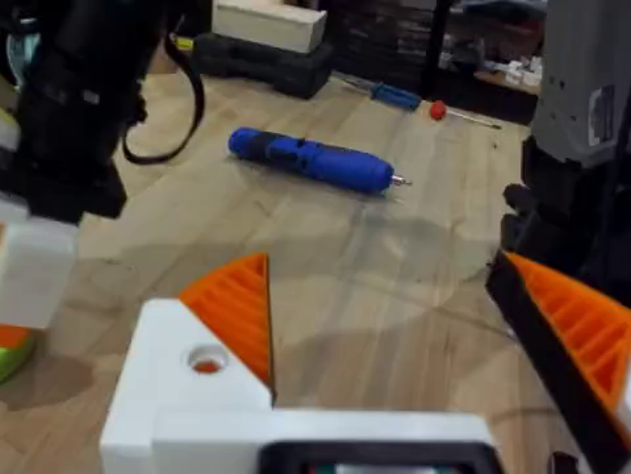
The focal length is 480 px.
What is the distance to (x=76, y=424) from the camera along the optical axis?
0.277 meters

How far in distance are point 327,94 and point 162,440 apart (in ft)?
2.807

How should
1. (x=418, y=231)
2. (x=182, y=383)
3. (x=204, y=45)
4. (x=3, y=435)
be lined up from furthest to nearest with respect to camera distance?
(x=204, y=45), (x=418, y=231), (x=3, y=435), (x=182, y=383)

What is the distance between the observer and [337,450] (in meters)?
0.081

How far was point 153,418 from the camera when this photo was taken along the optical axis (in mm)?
87

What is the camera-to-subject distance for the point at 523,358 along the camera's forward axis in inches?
15.86

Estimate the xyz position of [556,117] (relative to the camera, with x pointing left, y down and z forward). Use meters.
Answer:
(-0.169, -0.084, 0.357)

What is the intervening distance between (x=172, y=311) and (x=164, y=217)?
37.3 cm

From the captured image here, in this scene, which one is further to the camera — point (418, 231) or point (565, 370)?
point (418, 231)

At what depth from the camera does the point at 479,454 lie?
0.271 ft

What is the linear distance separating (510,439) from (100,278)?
1.080 feet

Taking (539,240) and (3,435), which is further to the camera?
(539,240)

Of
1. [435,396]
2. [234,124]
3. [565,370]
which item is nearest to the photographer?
[565,370]

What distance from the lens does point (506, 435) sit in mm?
339

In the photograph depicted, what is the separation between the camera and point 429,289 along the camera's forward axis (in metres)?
0.457

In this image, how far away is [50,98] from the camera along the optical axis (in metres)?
0.230

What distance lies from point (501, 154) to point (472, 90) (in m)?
0.854

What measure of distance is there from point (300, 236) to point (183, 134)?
25.9 centimetres

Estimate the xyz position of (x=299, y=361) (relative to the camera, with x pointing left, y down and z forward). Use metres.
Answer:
(0.013, 0.092, 0.355)

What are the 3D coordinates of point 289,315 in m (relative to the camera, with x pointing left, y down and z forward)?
(0.021, 0.064, 0.392)

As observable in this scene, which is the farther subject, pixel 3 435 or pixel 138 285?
pixel 138 285

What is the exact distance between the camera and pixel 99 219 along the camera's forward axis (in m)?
0.448

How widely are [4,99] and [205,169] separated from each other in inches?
13.07
